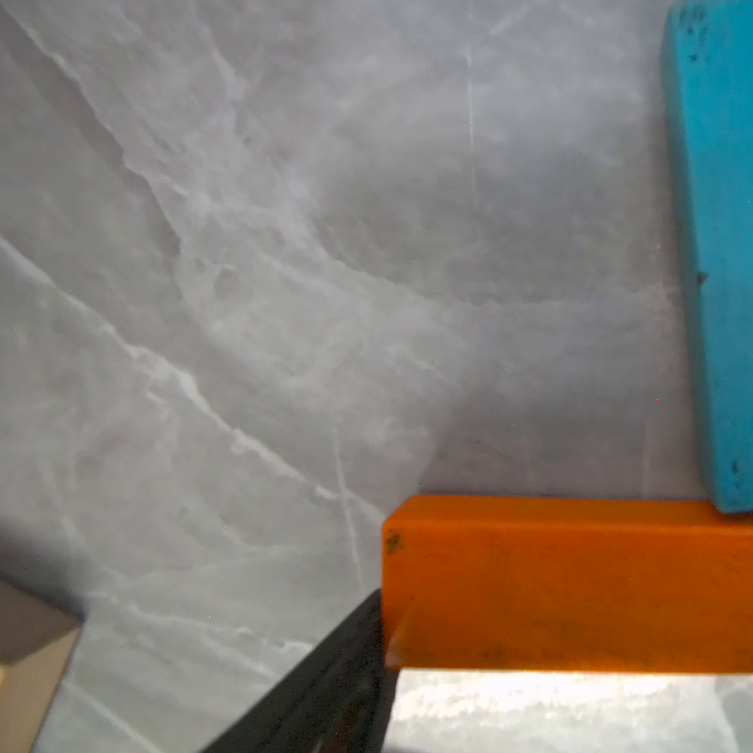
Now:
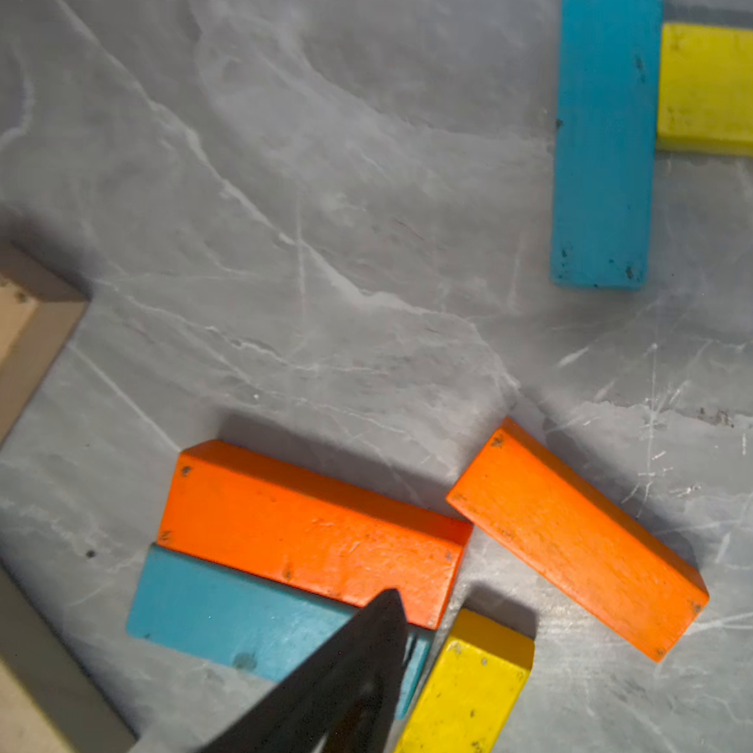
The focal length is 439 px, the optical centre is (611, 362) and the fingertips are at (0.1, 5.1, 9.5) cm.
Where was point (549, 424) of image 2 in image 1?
[723, 683]
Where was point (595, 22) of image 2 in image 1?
[741, 118]
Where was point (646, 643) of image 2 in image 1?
out of view
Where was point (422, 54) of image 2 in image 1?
[476, 205]
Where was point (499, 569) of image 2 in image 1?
out of view
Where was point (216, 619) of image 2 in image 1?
out of view
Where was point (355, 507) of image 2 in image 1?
out of view
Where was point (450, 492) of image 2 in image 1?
out of view
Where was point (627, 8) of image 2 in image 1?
out of view
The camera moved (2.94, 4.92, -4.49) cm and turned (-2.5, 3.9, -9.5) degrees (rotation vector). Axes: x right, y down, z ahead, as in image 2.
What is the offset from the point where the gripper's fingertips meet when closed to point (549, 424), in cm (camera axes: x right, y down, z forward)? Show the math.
Same point in image 1: (723, 683)
Lens distortion: small
Without the rotation = (723, 683) rotated by (2.5, -3.9, 9.5) degrees = (639, 662)
Shift in y = 662 − 424 = 238 px
Pixels from centre = 662 − 362 = 300 px
Depth = (focal length × move down − pixels from centre × move ahead) ÷ shift = (439 × 4.92 − 300 × (-4.49)) ÷ 238 = (2159.88 − (-1347)) ÷ 238 = 3506.88 ÷ 238 = 14.7 cm
Right of the camera ≈ -2.1 cm
Down from the camera ≈ 1.9 cm
From the fingertips = (right, down, depth) − fingertips = (-2.1, 1.9, 14.7) − (0.1, 5.1, 9.5) = (-2.2, -3.2, 5.2) cm
Would closing now pinch that exact spot? no
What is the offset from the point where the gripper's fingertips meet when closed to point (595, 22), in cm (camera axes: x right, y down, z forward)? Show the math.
Same point in image 1: (741, 118)
Lens distortion: small
Without the rotation = (741, 118) rotated by (2.5, -3.9, 9.5) degrees = (752, 121)
Shift in x = 752 − 595 = 157 px
Pixels from centre = 752 − 611 = 141 px
Depth = (focal length × move right − pixels from centre × move ahead) ÷ shift = (439 × 2.94 − 141 × (-4.49)) ÷ 157 = (1290.66 − (-633.09)) ÷ 157 = 1923.75 ÷ 157 = 12.3 cm
Right of the camera ≈ -0.4 cm
Down from the camera ≈ -8.9 cm
From the fingertips = (right, down, depth) − fingertips = (-0.4, -8.9, 12.3) − (0.1, 5.1, 9.5) = (-0.5, -14.0, 2.8) cm
Would closing now pinch that exact spot? no
